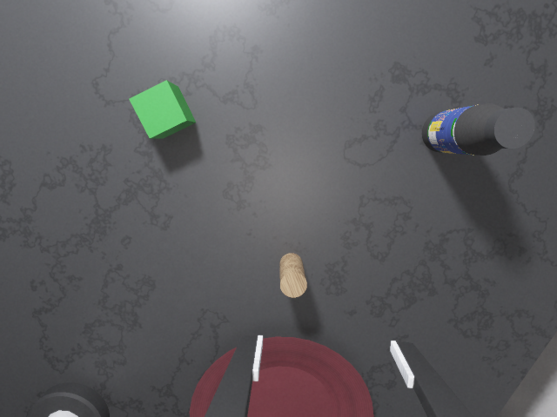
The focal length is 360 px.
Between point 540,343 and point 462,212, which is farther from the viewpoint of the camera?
point 540,343

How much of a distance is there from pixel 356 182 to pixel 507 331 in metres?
0.26

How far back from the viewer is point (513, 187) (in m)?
0.39

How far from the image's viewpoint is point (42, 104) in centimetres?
37.3

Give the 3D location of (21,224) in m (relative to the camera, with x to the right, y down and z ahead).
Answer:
(-0.288, 0.018, 0.398)

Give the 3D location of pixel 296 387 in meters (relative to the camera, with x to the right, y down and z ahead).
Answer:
(0.022, 0.219, 0.433)

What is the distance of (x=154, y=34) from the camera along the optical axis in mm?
361

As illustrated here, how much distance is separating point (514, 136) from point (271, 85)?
224 mm

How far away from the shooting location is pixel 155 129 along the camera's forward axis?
0.34m

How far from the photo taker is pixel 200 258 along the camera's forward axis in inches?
15.97

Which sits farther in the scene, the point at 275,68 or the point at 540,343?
the point at 540,343

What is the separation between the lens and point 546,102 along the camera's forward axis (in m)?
0.37

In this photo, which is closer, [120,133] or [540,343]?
[120,133]

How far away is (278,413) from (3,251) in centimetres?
37.6

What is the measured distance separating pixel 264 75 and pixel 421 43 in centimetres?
16.4

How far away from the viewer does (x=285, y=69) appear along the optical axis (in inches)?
14.46

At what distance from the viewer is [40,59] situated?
1.197ft
